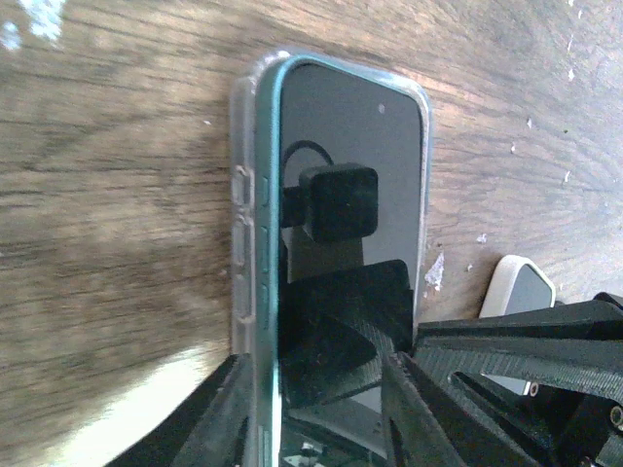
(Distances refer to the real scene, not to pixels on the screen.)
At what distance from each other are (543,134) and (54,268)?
0.254 meters

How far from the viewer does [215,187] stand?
101mm

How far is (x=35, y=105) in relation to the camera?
75mm

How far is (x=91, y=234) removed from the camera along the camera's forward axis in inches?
3.32

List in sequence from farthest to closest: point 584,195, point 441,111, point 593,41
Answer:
1. point 584,195
2. point 593,41
3. point 441,111

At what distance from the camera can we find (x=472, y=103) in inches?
6.85

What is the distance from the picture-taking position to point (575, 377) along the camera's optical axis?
0.115 metres

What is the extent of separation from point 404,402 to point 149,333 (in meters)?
0.064

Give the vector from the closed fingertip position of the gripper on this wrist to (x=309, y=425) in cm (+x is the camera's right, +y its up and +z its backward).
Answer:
(-0.3, -2.4, -2.3)

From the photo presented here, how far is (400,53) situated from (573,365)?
0.392 feet

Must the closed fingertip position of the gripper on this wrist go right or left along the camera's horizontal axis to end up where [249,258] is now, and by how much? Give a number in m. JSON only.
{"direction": "left", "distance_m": 0.018}

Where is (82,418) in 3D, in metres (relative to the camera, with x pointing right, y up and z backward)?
(-0.055, -0.043, -0.089)

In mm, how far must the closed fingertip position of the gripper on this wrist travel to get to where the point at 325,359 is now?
25

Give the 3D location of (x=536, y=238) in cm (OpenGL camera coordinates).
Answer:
(14.4, -0.1, -24.5)

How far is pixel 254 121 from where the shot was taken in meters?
0.098

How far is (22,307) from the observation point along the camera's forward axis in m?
0.078

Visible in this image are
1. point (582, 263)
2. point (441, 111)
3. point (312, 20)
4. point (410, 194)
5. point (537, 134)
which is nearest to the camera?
point (312, 20)

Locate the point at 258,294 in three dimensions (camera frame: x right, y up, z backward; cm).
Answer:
(-1.5, -1.6, -10.4)

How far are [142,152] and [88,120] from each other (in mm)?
13

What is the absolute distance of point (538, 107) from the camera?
0.720 ft

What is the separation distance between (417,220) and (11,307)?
12.1 centimetres

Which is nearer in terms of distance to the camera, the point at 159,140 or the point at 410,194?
the point at 159,140

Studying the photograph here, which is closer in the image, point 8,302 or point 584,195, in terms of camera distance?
point 8,302

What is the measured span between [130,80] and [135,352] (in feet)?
0.213

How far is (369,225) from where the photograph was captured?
0.413 ft

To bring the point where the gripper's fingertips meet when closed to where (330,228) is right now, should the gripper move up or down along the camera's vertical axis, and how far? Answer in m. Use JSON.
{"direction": "up", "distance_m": 0.037}
